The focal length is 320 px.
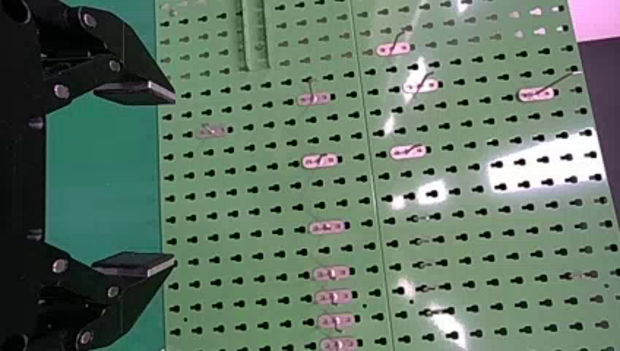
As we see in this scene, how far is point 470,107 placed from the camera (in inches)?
27.64

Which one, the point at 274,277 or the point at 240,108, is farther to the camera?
the point at 240,108

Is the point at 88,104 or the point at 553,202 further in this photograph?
the point at 88,104

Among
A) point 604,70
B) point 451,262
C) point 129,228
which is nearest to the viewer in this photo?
point 451,262

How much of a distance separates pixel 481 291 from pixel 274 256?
0.44 meters

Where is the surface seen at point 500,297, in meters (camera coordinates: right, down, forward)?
(0.394, 0.247, 0.644)

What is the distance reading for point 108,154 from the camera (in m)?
0.73

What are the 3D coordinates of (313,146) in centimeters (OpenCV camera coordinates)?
(1.0, -6.9, 71.6)

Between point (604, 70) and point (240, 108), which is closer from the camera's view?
point (240, 108)

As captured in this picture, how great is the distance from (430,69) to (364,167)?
27.4 centimetres

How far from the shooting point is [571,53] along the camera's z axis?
0.70 meters

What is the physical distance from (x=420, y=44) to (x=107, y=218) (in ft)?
2.71

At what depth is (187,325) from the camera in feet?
2.23

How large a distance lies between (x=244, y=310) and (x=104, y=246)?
0.35 meters

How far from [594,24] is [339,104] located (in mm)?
870

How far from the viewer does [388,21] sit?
741 millimetres

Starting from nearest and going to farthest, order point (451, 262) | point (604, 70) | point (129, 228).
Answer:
point (451, 262) → point (129, 228) → point (604, 70)

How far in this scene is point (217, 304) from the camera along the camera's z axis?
694 millimetres

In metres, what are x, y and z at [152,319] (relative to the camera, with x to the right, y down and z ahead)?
(-0.343, 0.311, 0.686)

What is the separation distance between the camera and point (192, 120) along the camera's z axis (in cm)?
74.8

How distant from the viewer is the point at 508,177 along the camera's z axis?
0.67m

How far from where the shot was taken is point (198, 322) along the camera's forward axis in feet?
2.23

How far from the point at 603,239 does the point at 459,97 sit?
41.0cm
